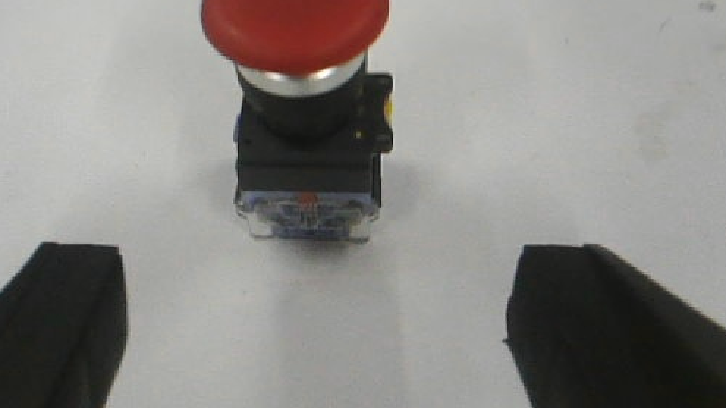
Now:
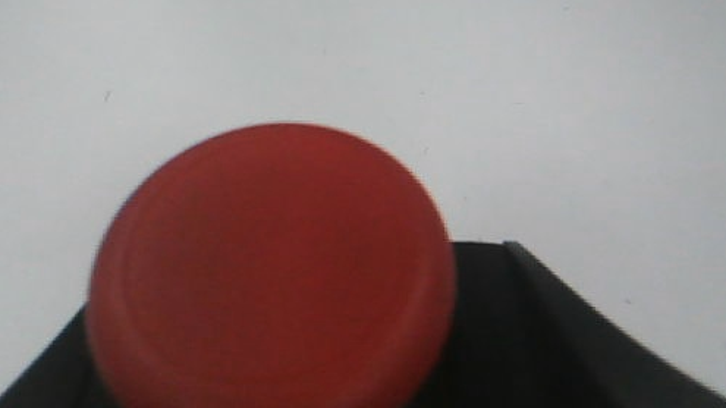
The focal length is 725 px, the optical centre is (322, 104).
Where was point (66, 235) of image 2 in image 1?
[87, 82]
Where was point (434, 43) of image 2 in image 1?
out of view
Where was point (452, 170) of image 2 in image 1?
hidden
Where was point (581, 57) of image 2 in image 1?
out of view
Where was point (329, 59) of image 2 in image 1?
out of view
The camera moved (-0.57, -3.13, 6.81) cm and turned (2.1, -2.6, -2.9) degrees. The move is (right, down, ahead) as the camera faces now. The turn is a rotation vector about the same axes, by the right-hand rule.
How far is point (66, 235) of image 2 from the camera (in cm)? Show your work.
Same point in image 1: (87, 82)
Lens distortion: small
Without the rotation = (87, 82) rotated by (-2.1, 2.6, 2.9) degrees = (124, 98)
Parallax in y = 98 - 235 = -137 px
Pixels from centre = 98 - 104 = -6 px
Depth = (focal length * move down - pixels from centre * move ahead) / parallax = (725 * (-3.13) - (-6) * 6.81) / (-137) = (-2269.25 - (-40.86)) / (-137) = -2228.39 / (-137) = 16.3 cm
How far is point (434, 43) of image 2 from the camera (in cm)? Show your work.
Same point in image 1: out of view, so can't triangulate
Depth by eye ~ 19.9 cm
